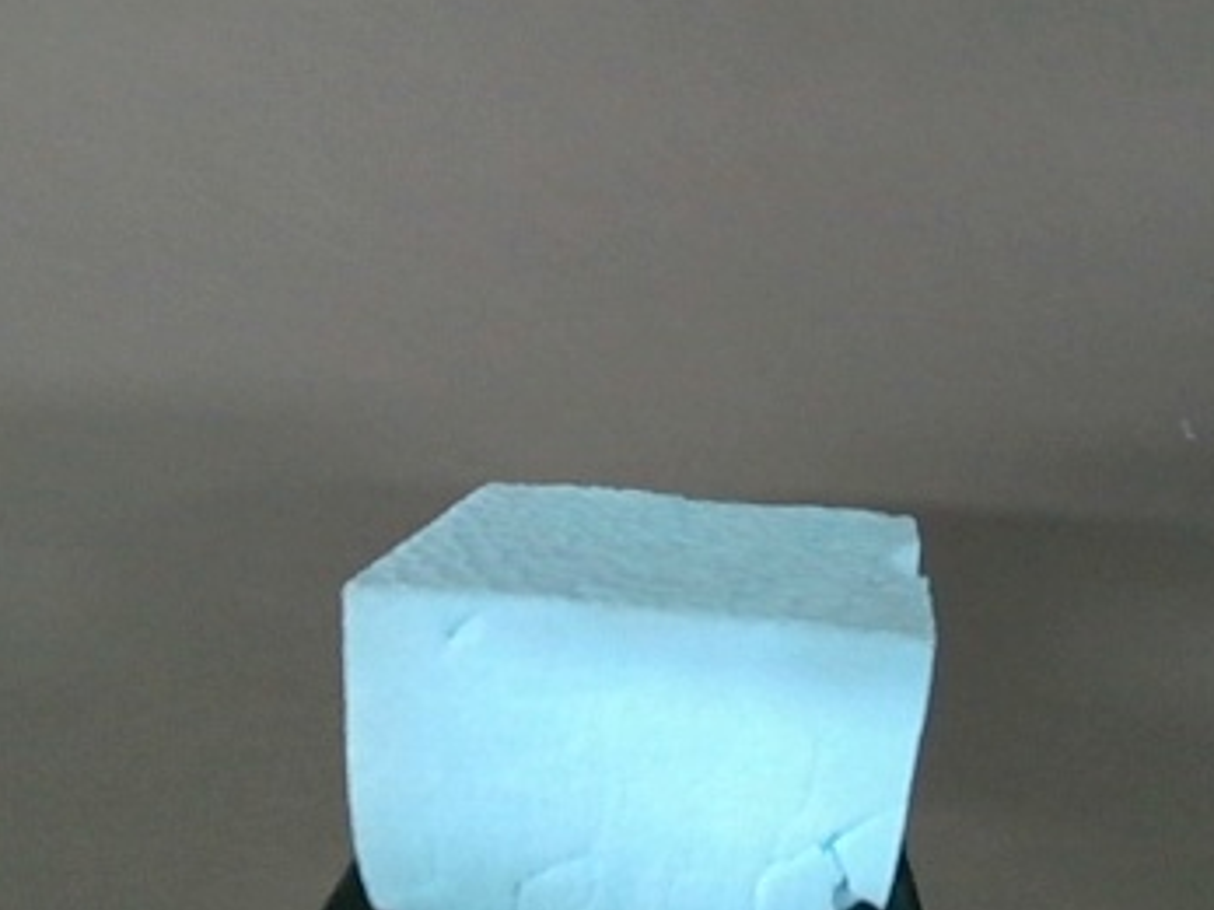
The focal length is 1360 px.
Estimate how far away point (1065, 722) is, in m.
0.298
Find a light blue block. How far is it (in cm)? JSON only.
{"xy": [634, 712], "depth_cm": 13.1}
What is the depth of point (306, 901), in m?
0.316
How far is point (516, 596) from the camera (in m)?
0.130
